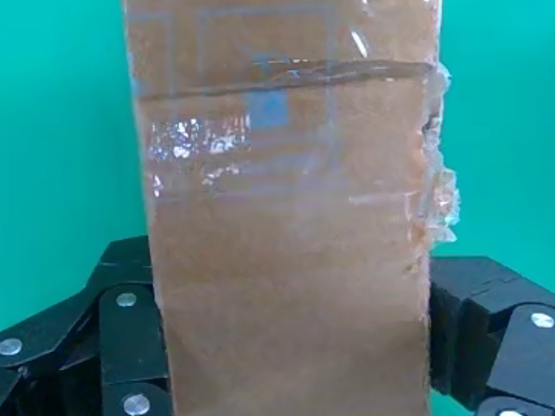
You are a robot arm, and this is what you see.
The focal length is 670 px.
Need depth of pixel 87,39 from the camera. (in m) Its depth is about 0.441 meters.
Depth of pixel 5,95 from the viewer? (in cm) Roughly 43.7 centimeters.
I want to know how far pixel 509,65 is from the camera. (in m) It's roughly 0.486 meters from the lens.
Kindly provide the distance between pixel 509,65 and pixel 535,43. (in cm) Looks like 2.4 centimeters.
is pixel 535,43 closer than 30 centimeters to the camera no
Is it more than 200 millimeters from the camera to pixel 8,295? yes
